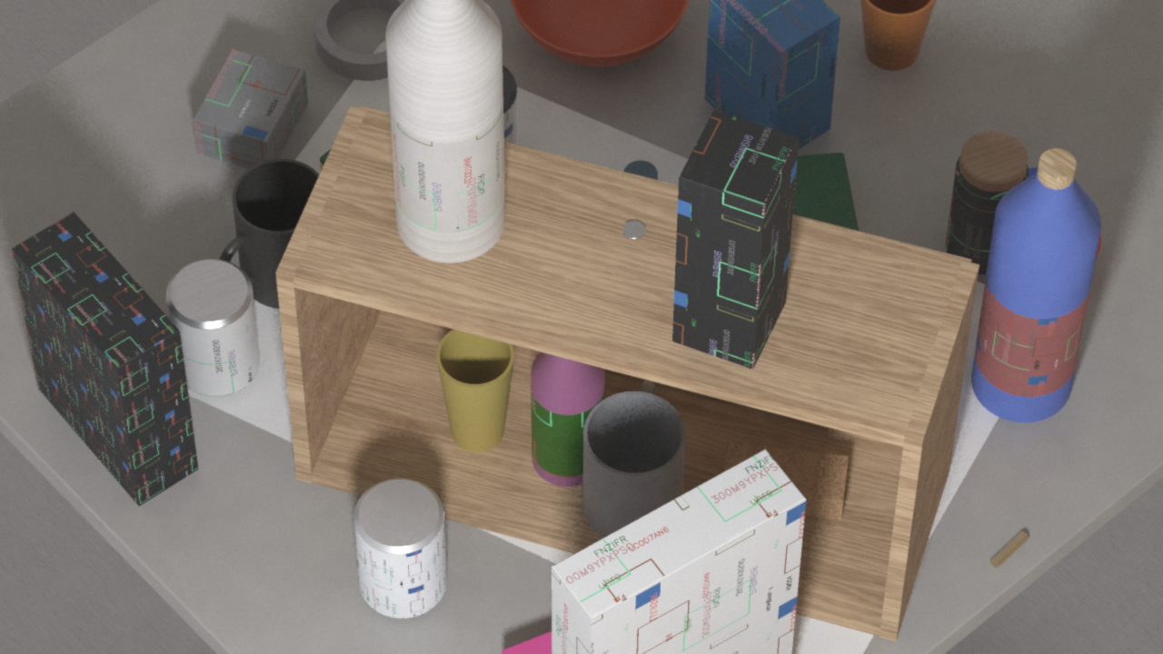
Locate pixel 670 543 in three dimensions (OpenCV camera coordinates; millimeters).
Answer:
(67, 165, 3006)

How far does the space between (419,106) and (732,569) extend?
16.89 inches

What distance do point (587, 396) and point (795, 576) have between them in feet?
0.872

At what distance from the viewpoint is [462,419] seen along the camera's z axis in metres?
3.353

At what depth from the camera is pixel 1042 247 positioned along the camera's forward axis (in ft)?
10.629

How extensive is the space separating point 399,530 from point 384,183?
0.285m

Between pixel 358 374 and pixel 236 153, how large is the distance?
0.882ft

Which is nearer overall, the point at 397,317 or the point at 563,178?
the point at 563,178

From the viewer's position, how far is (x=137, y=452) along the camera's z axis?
3322 mm

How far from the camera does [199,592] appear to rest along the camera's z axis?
333.3 cm

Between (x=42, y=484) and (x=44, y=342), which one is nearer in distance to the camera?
(x=44, y=342)

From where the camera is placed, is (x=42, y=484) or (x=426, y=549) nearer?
(x=426, y=549)

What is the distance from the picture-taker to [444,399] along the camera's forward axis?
3.357m

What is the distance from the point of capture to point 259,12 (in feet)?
12.148

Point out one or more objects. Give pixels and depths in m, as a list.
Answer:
- cup [475, 388]: 3.301 m
- box [106, 358]: 3.223 m

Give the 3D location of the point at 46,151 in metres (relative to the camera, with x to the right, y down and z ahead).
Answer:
(-0.487, -0.160, 3.606)

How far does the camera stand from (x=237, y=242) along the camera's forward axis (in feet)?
11.236

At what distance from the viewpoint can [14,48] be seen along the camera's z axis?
463.3cm
